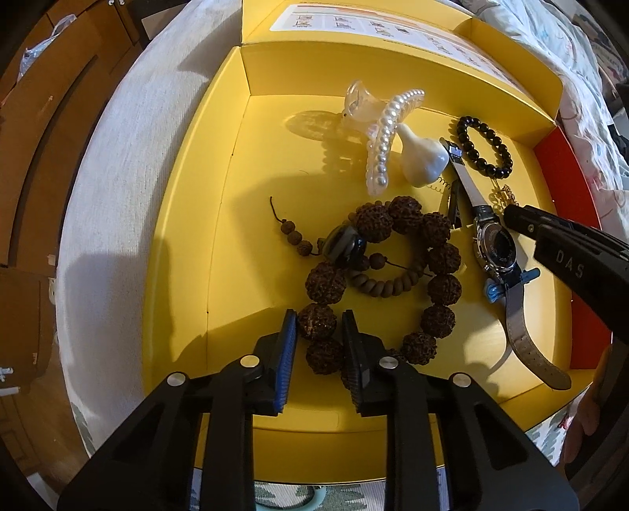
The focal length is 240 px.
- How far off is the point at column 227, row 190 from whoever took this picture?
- roughly 146mm
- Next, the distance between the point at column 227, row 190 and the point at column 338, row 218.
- roughly 73mm
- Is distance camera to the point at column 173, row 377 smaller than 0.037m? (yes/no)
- no
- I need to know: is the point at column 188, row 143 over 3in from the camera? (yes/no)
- yes
